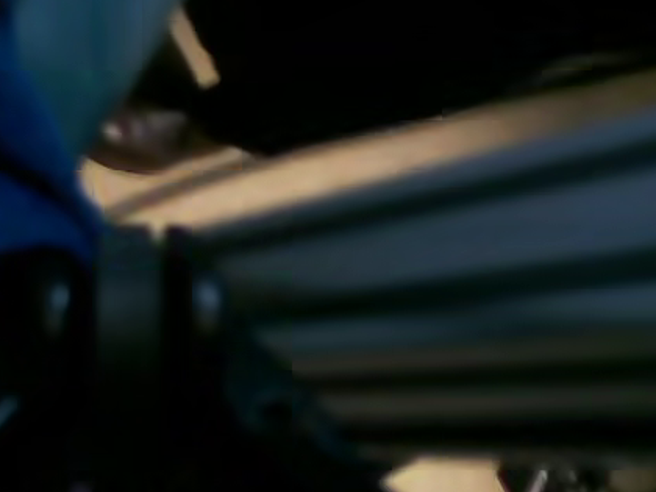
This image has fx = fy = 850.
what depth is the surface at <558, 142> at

It's about 222mm away.

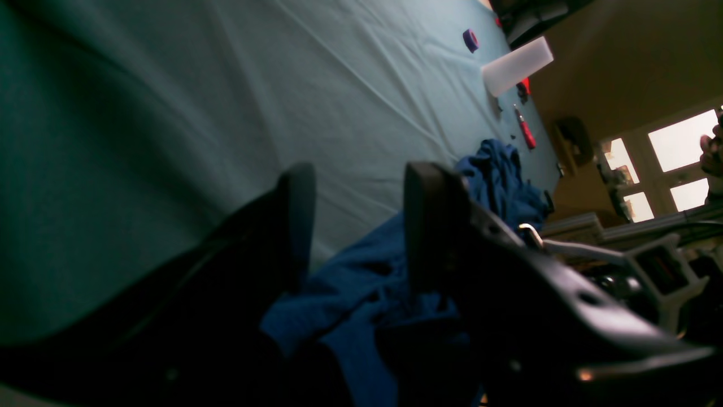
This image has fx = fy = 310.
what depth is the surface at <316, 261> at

It's about 207mm away.

